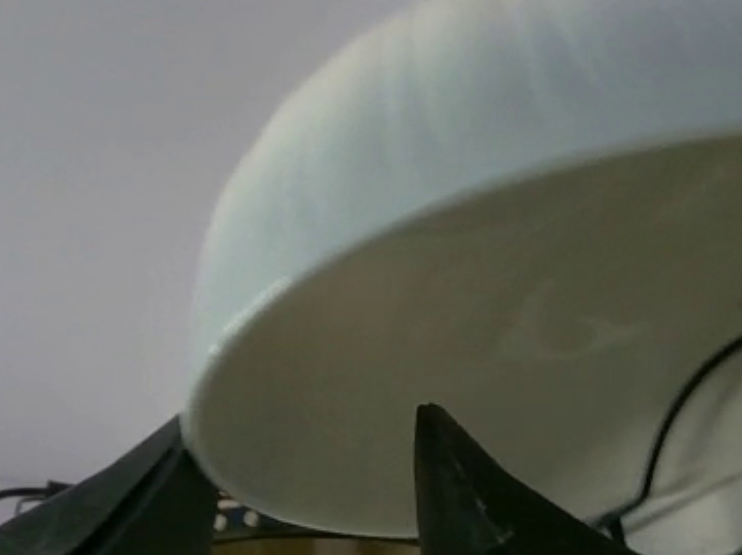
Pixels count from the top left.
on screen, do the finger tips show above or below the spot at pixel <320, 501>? Above.
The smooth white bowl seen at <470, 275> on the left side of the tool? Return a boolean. False
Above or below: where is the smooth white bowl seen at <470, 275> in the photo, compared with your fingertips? Above.
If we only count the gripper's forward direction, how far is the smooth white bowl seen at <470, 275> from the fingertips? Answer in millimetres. 25 millimetres.
